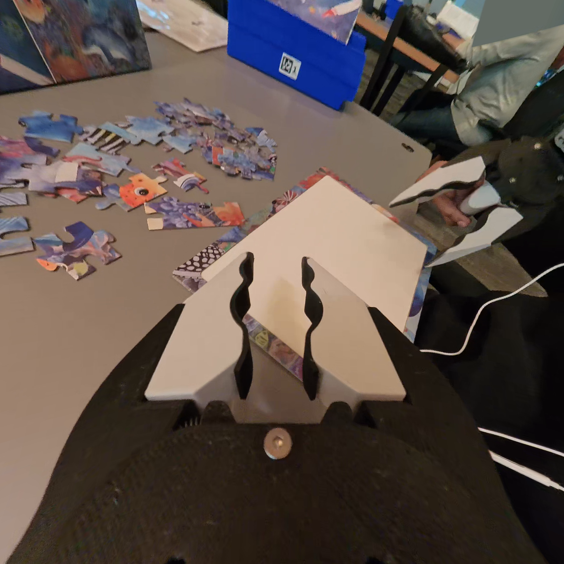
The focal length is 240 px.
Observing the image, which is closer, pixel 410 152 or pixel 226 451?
pixel 226 451

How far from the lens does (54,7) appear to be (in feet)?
0.821

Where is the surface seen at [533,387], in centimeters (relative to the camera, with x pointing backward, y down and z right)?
(-19.5, 8.7, 20.7)

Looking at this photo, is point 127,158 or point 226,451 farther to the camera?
point 127,158

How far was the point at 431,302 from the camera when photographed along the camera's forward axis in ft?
1.030

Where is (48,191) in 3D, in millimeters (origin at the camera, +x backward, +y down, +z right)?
(-195, -74, -192)

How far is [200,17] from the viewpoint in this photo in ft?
1.856

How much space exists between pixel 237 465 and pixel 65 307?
0.177 metres

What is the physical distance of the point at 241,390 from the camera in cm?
7.3

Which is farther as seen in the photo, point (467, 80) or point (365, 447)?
point (467, 80)

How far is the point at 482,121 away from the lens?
1416mm

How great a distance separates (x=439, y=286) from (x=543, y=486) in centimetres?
30.7

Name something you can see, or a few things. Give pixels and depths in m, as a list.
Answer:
- puzzle box [76, 36]: 0.273 m
- blue bin [290, 48]: 0.467 m
- puzzle tray [329, 226]: 0.300 m
- person [503, 91]: 1.322 m

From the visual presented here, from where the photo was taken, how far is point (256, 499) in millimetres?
43

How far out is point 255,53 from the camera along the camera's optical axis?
19.17 inches

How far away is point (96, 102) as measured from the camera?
0.920 feet

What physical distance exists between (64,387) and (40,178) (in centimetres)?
17.8

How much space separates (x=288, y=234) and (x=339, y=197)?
0.415 feet
